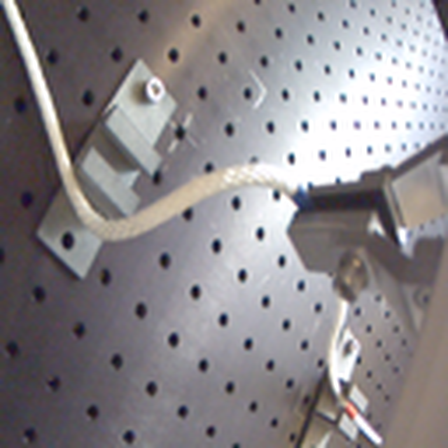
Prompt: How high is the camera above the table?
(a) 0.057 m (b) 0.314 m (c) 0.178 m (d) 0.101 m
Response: (c) 0.178 m

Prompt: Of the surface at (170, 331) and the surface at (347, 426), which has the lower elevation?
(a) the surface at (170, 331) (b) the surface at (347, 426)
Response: (a) the surface at (170, 331)

